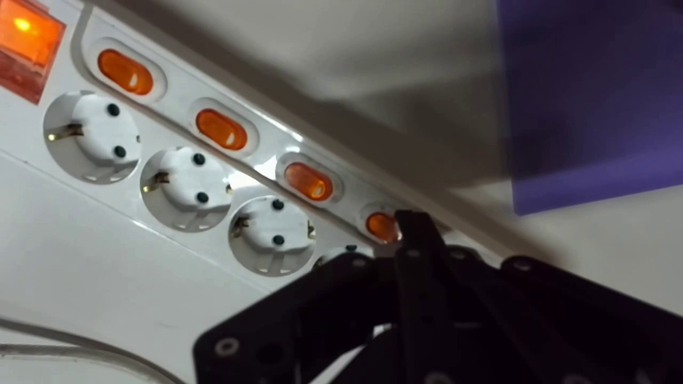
farther one between point (635, 202) and point (381, 286) ... point (635, 202)
spatial distance point (635, 202) to point (23, 24) (centimetres) ... 29.7
point (491, 125) depth from viewpoint (centimetres) ... 19.8
point (23, 24) compared to point (425, 175), nearer ... point (23, 24)
farther from viewpoint point (10, 72) vs point (168, 338) ... point (168, 338)
point-to-point distance point (491, 125)–point (425, 175) (centimetres) ... 4.1
